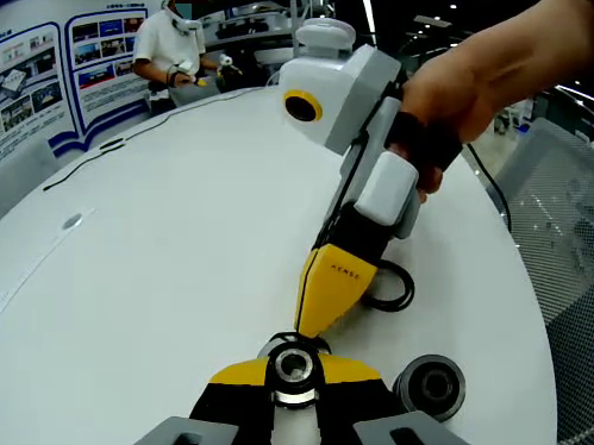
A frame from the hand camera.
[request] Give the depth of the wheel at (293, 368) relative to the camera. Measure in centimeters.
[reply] 12.0 cm.
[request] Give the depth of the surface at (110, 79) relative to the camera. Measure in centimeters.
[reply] 150.1 cm.
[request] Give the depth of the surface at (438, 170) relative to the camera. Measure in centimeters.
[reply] 15.7 cm.
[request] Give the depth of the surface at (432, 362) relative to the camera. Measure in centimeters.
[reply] 10.7 cm.
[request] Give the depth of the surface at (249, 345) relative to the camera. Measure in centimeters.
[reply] 14.1 cm.
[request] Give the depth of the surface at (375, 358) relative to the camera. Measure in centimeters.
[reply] 13.0 cm.
